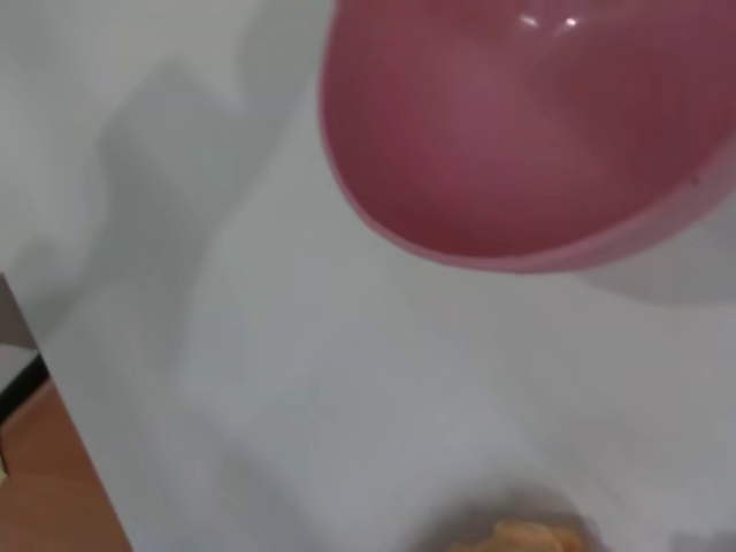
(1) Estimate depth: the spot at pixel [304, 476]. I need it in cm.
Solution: 32.0
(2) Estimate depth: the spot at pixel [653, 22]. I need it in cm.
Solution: 29.5
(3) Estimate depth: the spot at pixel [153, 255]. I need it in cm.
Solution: 39.5
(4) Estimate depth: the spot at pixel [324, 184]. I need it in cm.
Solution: 35.7
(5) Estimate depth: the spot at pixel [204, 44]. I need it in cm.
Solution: 42.4
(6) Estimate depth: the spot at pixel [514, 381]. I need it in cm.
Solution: 29.0
